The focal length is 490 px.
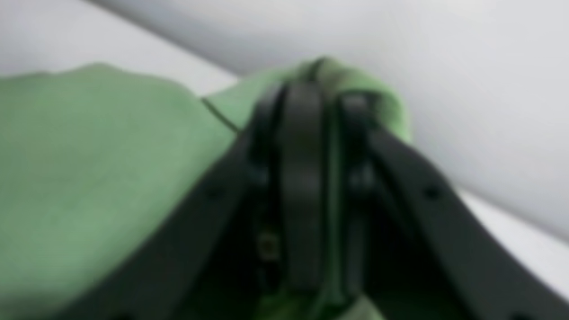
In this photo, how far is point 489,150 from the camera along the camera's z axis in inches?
25.14

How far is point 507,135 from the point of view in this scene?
2.004ft

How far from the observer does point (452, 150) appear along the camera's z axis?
2.174ft

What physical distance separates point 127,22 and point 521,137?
1.779ft

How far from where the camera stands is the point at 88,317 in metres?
0.063

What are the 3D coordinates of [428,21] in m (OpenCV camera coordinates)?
(0.169, -0.163, 0.562)

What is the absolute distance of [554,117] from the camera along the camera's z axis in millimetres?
572

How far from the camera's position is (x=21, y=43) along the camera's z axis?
2.056 ft

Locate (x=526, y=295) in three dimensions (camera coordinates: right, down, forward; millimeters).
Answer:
(31, 17, 61)

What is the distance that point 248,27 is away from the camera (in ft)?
2.193

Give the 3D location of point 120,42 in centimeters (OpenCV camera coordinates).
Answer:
(-21.1, -15.4, 65.7)

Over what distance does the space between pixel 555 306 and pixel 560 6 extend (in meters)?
0.536

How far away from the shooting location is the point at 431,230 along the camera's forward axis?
7.3 centimetres

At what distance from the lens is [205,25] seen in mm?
699
